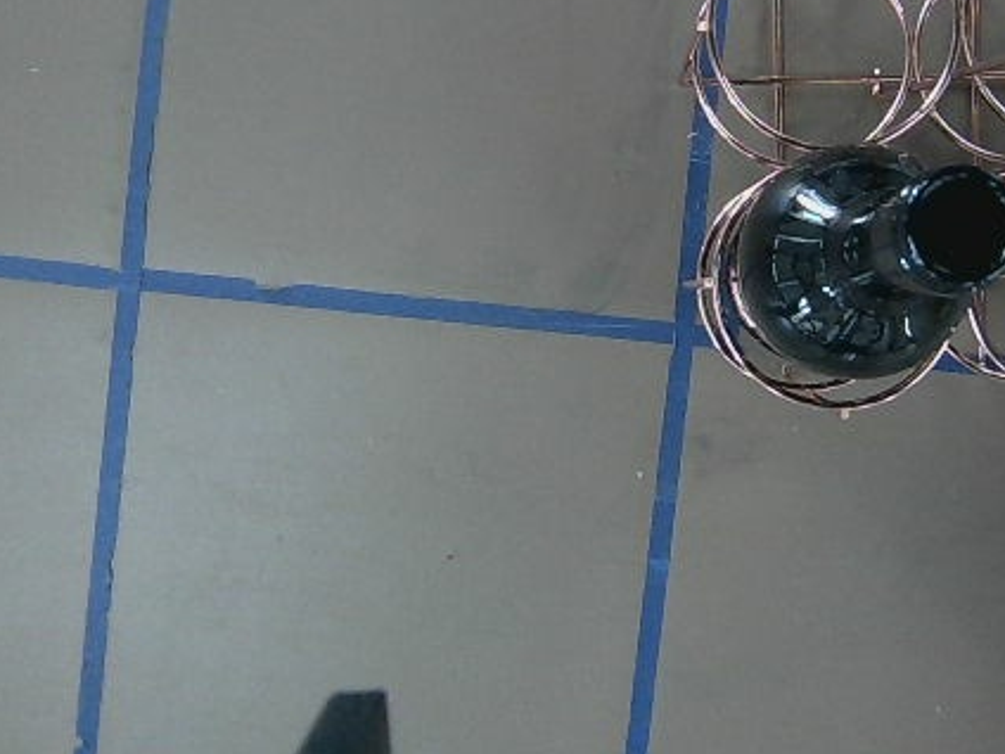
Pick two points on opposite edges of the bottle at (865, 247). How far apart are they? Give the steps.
Physical span ≈ 6.7 cm
Opposite edges: (779, 178), (956, 321)
Apparent span = √((956 - 779)² + (321 - 178)²) = 228 px
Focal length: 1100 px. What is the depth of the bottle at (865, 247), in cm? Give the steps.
Distance from the camera = focal length · physical span / apparent span = 1100 · 6.7 / 228 = 32.3 cm
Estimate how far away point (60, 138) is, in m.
0.476
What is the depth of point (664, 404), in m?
0.484
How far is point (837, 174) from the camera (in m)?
0.322
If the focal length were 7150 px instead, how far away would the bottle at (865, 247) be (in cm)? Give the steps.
Distance from the camera = focal length · physical span / apparent span = 7150 · 6.7 / 228 = 210.1 cm
